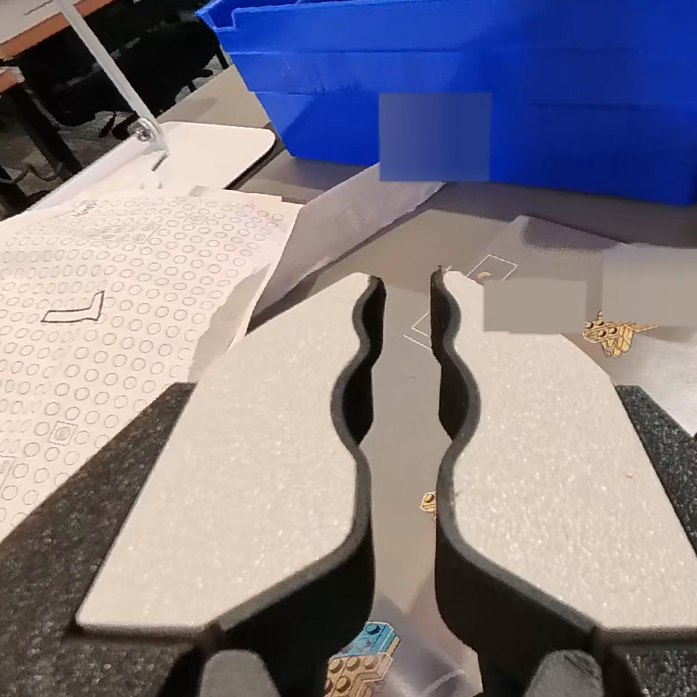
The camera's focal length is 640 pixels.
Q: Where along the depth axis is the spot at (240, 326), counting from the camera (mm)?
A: about 295 millimetres
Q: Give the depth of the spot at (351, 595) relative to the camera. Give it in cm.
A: about 7.3 centimetres
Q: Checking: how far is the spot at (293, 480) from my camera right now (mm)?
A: about 80 millimetres
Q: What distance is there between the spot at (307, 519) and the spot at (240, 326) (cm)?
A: about 22.6 centimetres
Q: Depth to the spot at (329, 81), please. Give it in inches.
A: about 13.7 inches
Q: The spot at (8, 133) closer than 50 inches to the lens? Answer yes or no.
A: no
